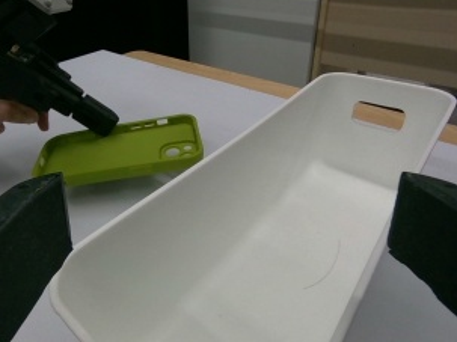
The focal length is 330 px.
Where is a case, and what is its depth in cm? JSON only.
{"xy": [121, 151], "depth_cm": 31.3}
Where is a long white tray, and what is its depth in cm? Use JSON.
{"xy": [219, 161], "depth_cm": 19.1}
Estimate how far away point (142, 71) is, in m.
0.61
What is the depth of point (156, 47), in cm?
156.6
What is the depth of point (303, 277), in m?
0.22
